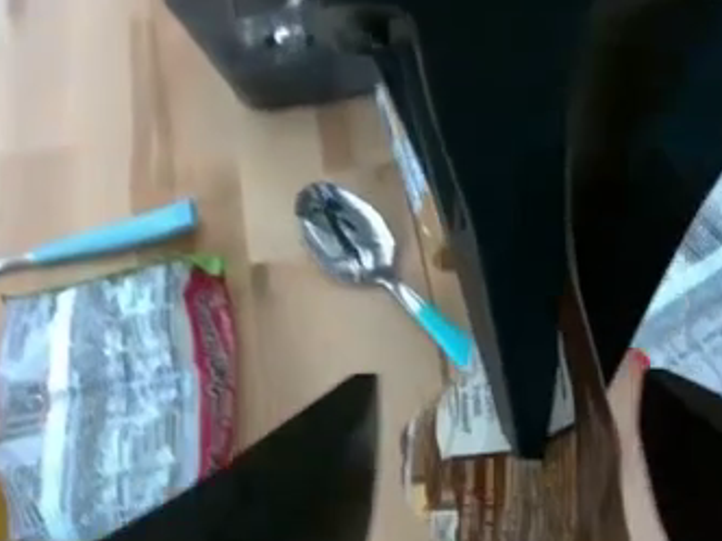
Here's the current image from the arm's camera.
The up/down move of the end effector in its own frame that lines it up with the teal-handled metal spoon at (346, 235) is 4.4 centimetres down.
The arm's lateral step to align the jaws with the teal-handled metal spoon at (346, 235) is 6.0 centimetres to the left.
